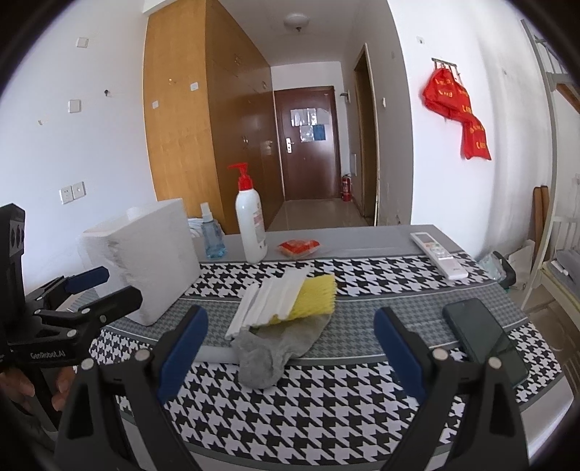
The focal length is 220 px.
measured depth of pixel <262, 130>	2.567 meters
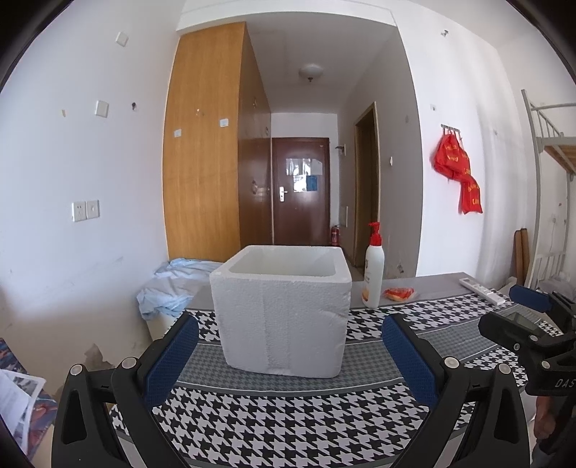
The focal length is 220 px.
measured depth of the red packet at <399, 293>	0.508 meters
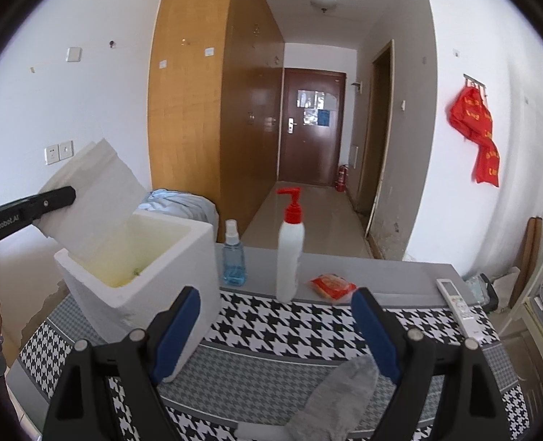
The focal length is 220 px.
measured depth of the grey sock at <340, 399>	0.199 meters
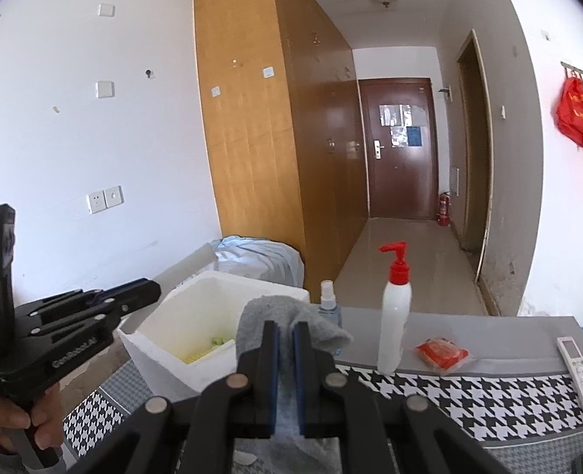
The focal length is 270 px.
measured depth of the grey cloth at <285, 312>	0.138 meters
